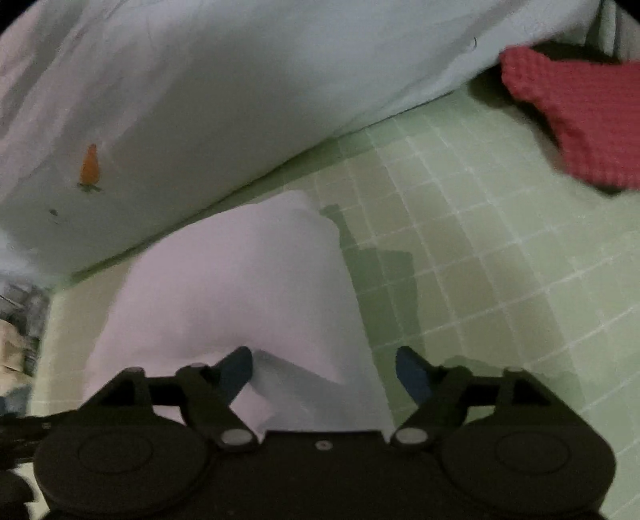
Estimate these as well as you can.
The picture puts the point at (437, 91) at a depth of 29.4 centimeters.
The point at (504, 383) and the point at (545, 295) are 14.0 centimeters apart.
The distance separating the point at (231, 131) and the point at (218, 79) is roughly 5.9 centimeters.
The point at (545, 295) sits 17.0 centimeters from the camera.
